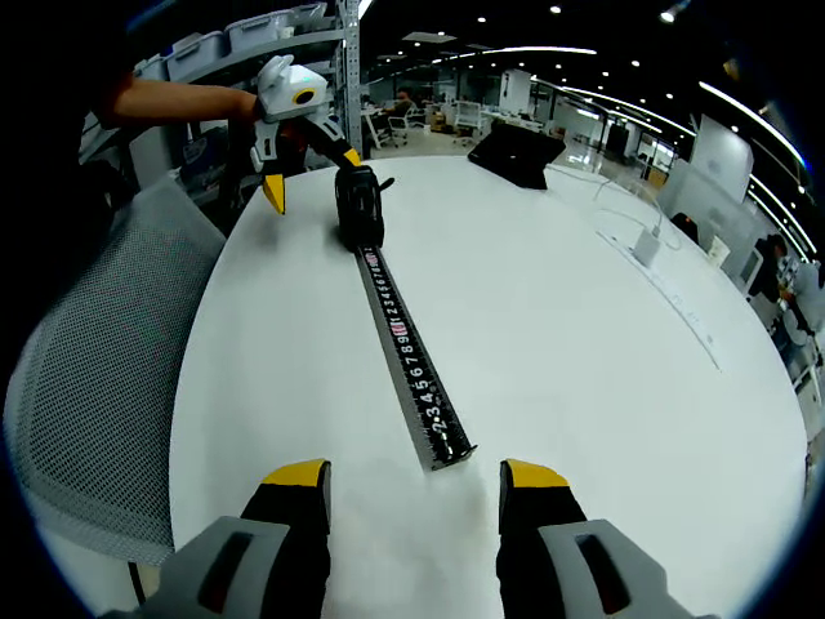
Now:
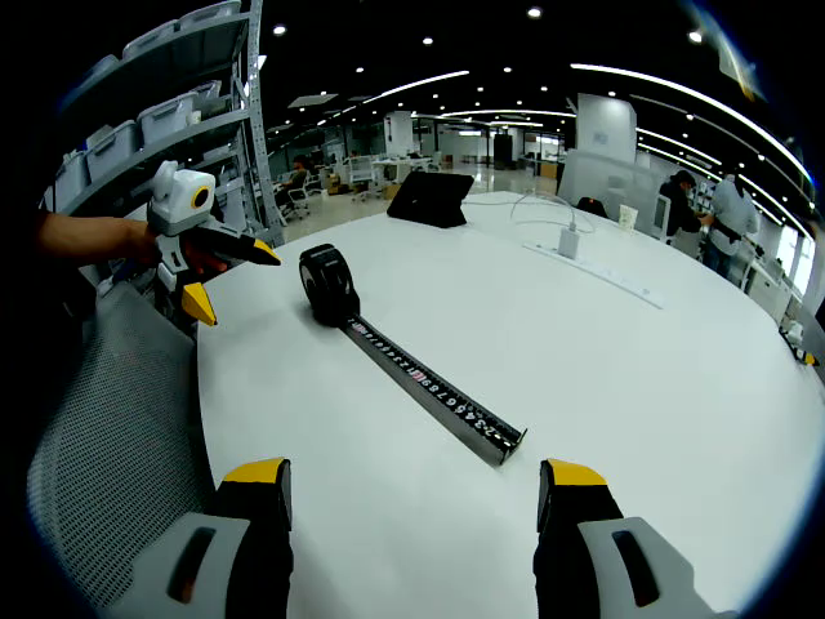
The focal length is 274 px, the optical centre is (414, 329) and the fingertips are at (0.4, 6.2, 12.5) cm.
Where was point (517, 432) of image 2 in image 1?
[467, 442]
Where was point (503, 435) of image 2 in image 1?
[450, 438]
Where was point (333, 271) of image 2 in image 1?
[359, 194]
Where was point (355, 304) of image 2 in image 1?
[378, 234]
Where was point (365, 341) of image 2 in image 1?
[369, 274]
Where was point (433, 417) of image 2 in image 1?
[393, 382]
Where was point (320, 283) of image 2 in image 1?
[345, 203]
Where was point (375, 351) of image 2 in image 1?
[373, 288]
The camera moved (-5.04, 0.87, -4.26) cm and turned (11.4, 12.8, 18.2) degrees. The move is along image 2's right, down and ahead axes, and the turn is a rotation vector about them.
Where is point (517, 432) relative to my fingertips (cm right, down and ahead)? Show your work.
Match in image 1: (467, 442)
Lens distortion: too large to triangulate
Depth by eye ≈ 17.4 cm
Right of the camera ≈ 7.2 cm
Down from the camera ≈ 7.3 cm
From the fingertips = (right, down, depth) - fingertips = (7.2, 7.3, 17.4) - (0.4, 6.2, 12.5) = (6.8, 1.1, 4.9) cm
Between the fingers? no
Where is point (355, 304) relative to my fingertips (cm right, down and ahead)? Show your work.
Match in image 1: (378, 234)
Lens distortion: small
With the camera's turn undone = (378, 234) rotated by (-11.4, -12.8, -18.2) degrees = (296, 313)
Shift in x = 296 - 355 = -59 px
Pixels from centre = 296 - 414 = -118 px
Depth = (focal length · move right - pixels from centre · move ahead) / shift = (274 · (-5.04) - (-118) · (-4.26)) / (-59) = (-1380.96 - 502.68) / (-59) = -1883.64 / (-59) = 31.9 cm
Right of the camera ≈ -7.1 cm
Down from the camera ≈ -2.9 cm
From the fingertips = (right, down, depth) - fingertips = (-7.1, -2.9, 31.9) - (0.4, 6.2, 12.5) = (-7.5, -9.1, 19.4) cm
Between the fingers? no
